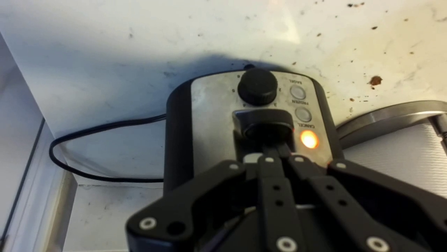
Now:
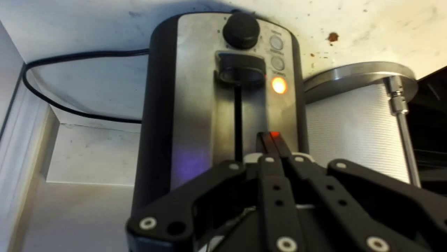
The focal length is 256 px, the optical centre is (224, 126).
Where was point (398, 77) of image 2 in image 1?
[446, 115]
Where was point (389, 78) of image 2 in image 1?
[436, 117]
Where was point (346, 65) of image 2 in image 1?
[386, 107]
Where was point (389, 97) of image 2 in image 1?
[440, 137]
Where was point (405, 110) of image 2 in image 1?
out of view
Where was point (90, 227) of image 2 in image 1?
out of view
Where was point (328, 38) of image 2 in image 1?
[370, 82]
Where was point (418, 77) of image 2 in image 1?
out of view
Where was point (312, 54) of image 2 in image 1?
[351, 99]
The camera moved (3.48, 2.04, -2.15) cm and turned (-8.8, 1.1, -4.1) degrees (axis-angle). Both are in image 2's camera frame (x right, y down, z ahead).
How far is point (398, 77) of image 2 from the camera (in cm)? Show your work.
In image 1: (446, 115)
Lens distortion: small
Corrected for the turn = (446, 115) rotated by (8.8, -1.1, 4.1) degrees = (442, 91)
Parallax in x = 442 - 398 = 44 px
Pixels from centre = 442 - 224 = 218 px
Depth = (focal length * move right - pixels from centre * move ahead) / parallax = (256 * 3.48 - 218 * (-2.15)) / 44 = (890.88 - (-468.7)) / 44 = 1359.58 / 44 = 30.9 cm
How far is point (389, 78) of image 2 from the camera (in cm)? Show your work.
In image 1: (436, 117)
Lens distortion: small
Corrected for the turn = (436, 117) rotated by (8.8, -1.1, 4.1) degrees = (432, 93)
Parallax in x = 432 - 389 = 43 px
Pixels from centre = 432 - 224 = 208 px
Depth = (focal length * move right - pixels from centre * move ahead) / parallax = (256 * 3.48 - 208 * (-2.15)) / 43 = (890.88 - (-447.2)) / 43 = 1338.08 / 43 = 31.1 cm
